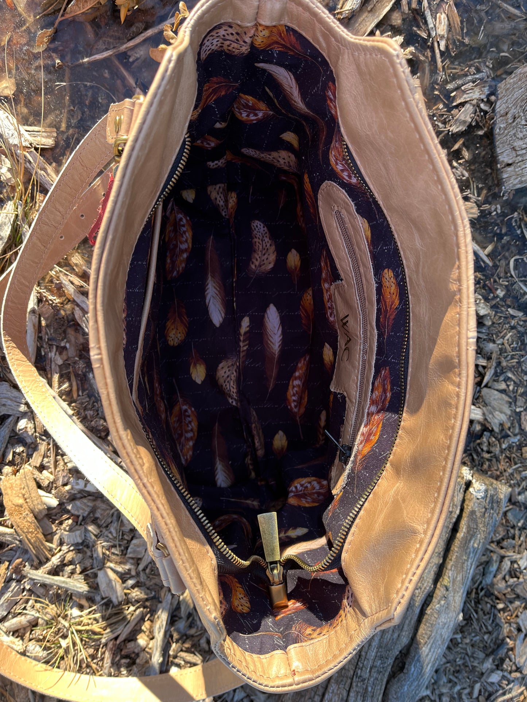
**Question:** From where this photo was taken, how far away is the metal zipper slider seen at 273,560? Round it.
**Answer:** That's 26 cm.

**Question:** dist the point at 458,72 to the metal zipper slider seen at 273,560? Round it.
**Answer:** That's roughly 33 cm.

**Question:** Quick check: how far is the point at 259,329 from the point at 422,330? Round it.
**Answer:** Straight line: 12 cm.

